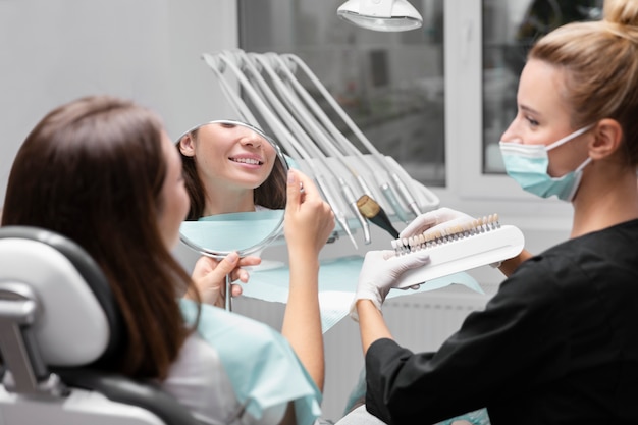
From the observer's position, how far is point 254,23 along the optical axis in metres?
2.97

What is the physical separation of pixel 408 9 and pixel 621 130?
0.63 m

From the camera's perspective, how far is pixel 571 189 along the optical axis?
131cm

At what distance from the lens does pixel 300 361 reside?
118 centimetres

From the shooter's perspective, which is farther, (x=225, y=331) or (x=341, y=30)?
(x=341, y=30)

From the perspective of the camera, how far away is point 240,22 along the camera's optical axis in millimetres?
2939

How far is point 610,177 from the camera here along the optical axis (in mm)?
1274

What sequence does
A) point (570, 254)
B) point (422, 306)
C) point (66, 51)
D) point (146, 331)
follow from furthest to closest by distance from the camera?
1. point (422, 306)
2. point (66, 51)
3. point (570, 254)
4. point (146, 331)

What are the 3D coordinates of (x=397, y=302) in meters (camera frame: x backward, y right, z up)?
(-2.59, 0.24, -0.27)

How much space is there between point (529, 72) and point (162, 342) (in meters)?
0.68

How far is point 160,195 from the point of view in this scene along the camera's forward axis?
1037 mm

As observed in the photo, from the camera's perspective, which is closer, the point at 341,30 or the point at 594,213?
the point at 594,213

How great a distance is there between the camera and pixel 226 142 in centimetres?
154

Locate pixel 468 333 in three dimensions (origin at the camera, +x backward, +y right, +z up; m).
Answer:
(-1.21, 0.21, -0.17)

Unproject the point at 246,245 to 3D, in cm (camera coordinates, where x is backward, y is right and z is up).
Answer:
(-158, -13, -6)

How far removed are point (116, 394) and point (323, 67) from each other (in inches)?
82.6

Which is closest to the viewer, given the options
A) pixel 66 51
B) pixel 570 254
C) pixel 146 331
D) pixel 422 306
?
pixel 146 331

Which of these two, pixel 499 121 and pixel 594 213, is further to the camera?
pixel 499 121

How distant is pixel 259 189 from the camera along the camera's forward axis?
5.04ft

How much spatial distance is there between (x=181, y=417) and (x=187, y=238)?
637mm

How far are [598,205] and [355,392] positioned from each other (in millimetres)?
764

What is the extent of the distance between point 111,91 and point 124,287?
1420 millimetres

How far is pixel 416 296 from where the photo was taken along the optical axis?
8.40 feet
